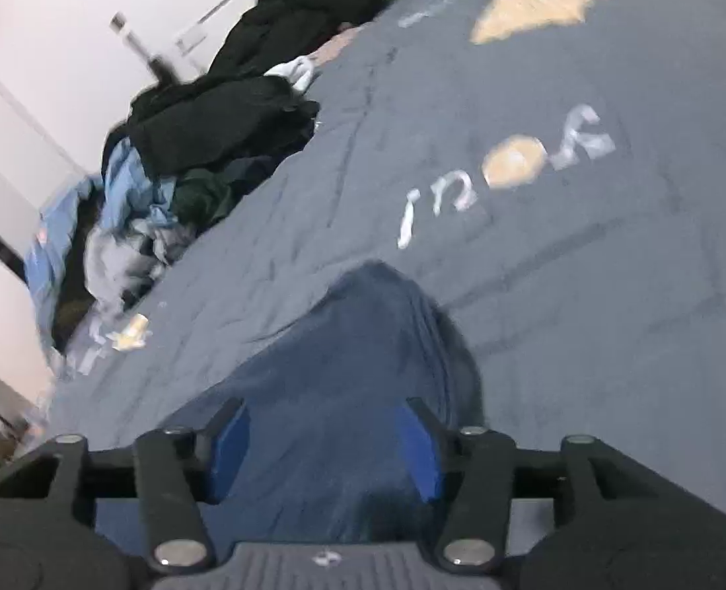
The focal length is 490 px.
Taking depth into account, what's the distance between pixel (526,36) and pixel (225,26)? Looks like 145.4 centimetres.
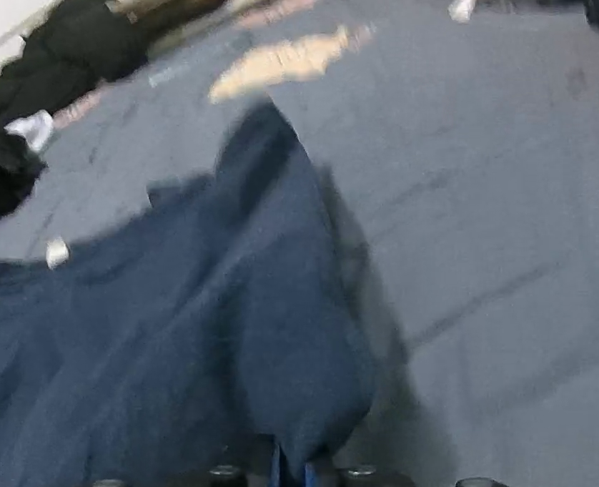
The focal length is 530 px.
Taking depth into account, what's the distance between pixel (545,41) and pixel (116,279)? Looks like 41.4 centimetres.
